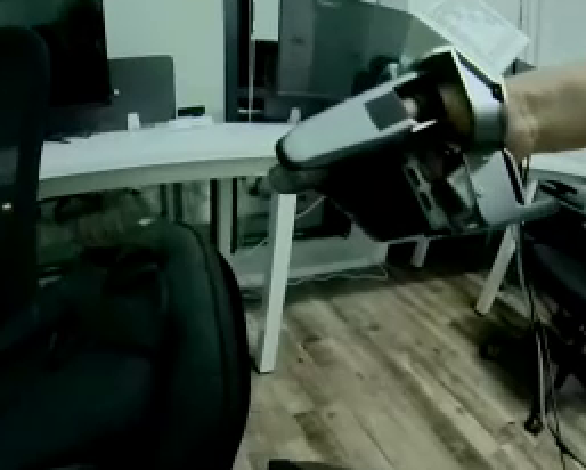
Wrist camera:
Along the camera's viewing axis, pixel <470, 160> is 0.7 ft out.
Pixel <345, 92> lies at roughly 4.8 ft from the camera.
Of pixel <14, 122> and pixel <402, 375>, the lower depth value goes to pixel <14, 122>.
Pixel <295, 418> has a depth from the camera of 3.6 ft.
From where the picture was taken, pixel <265, 229> is about 7.2 ft away.
Pixel <432, 300> sits 6.3 ft from the camera.
